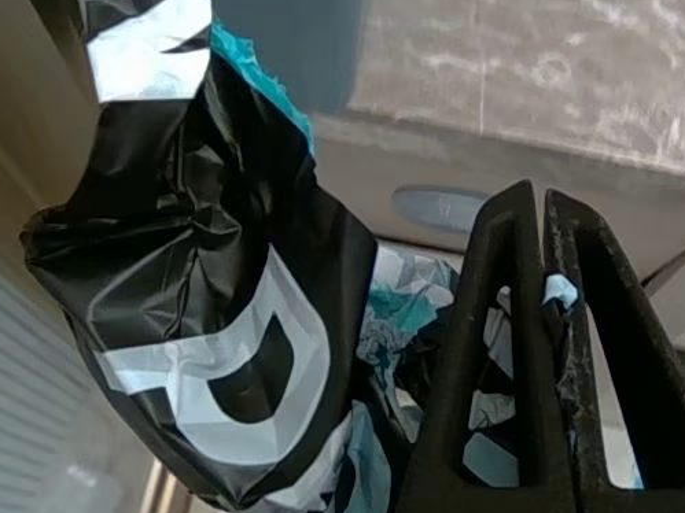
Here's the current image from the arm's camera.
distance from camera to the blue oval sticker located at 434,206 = 60.7 cm
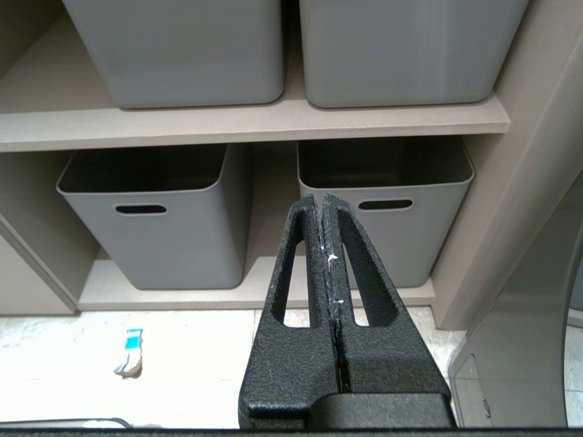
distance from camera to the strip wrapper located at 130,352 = 76.3 cm
